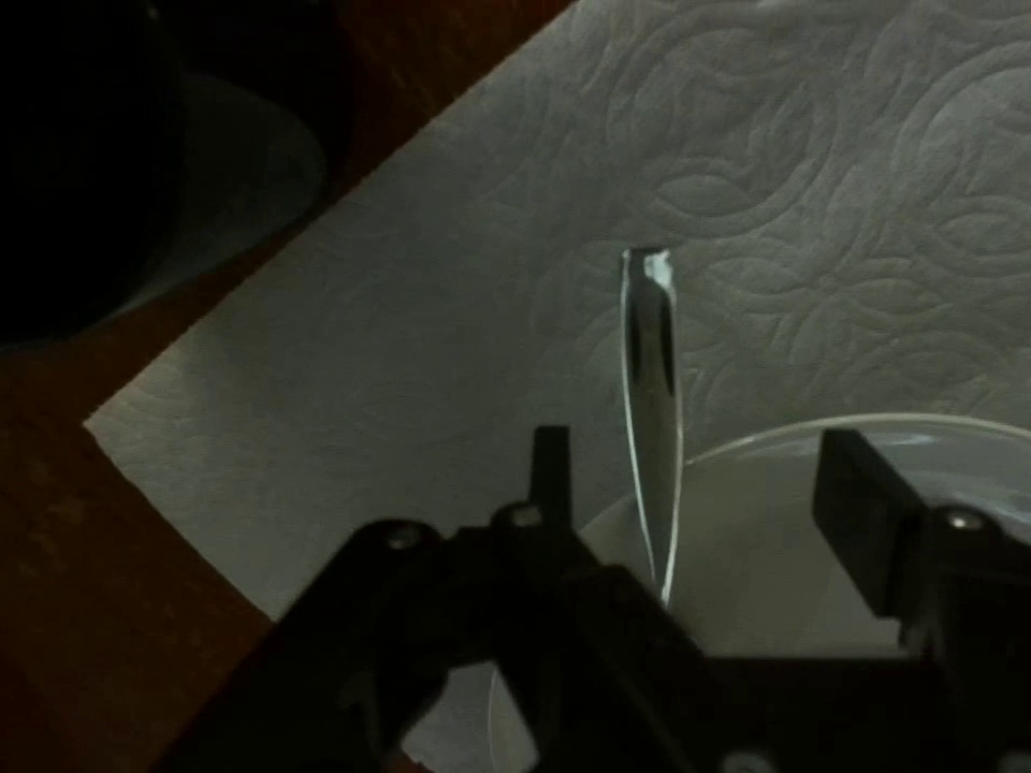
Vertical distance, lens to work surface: 0.215 metres
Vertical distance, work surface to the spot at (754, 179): 0.000 metres
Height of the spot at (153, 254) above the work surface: 0.093 metres
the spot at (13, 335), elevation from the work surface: 0.094 metres
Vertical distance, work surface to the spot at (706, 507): 0.020 metres
